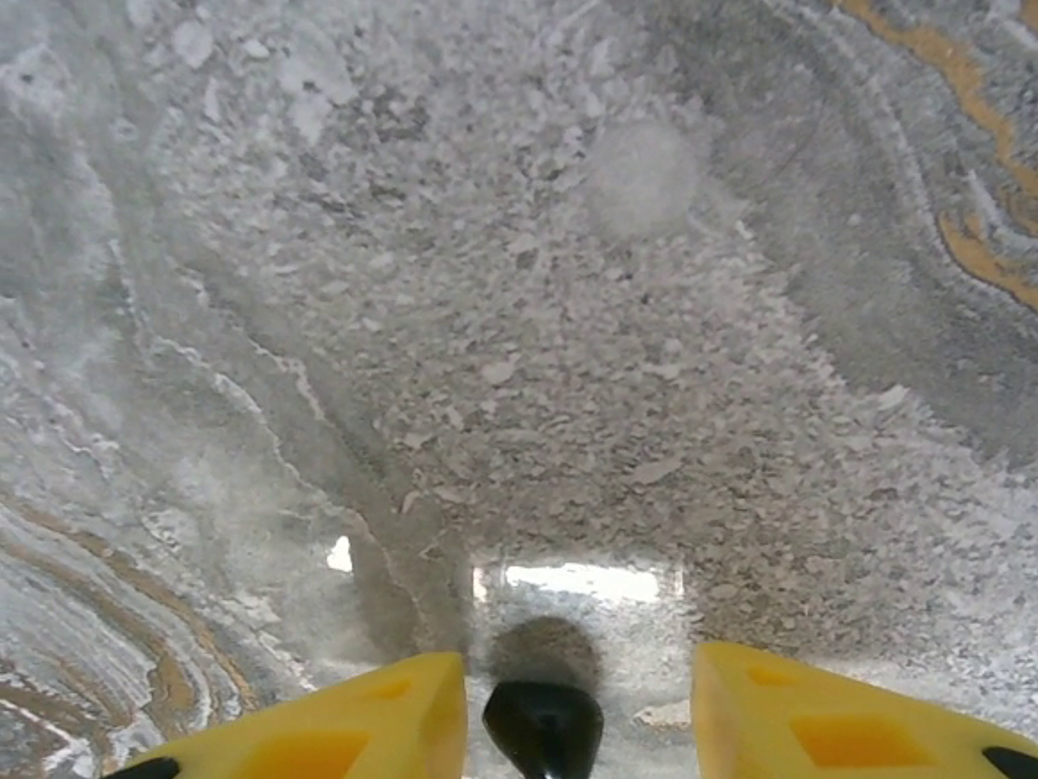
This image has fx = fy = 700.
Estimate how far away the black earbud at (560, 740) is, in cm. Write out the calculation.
Actual span ≈ 1.3 cm
Edges: (516, 765), (602, 717)
Span in the image = √((602 − 516)² + (765 − 717)²) = 98 px
Depth = focal length × actual span / span in the image = 700 × 1.3 / 98 = 9.3 cm
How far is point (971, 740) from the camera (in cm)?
6.4
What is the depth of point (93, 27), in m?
0.070
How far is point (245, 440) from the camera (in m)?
0.086
